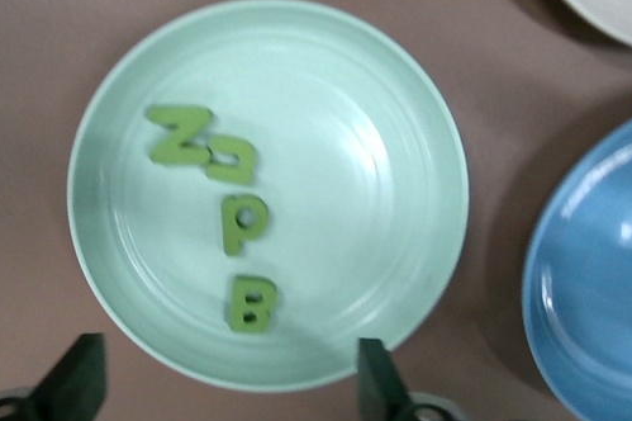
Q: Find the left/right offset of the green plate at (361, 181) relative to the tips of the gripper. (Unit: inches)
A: Right: 2.4 inches
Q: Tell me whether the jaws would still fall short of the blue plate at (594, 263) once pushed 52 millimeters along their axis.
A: Yes
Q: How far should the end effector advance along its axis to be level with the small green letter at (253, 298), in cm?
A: 10.2 centimeters
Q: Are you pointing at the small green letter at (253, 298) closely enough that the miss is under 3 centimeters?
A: Yes
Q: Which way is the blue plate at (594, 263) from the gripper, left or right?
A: Right
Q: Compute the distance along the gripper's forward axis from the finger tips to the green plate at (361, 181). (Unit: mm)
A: 98 millimeters
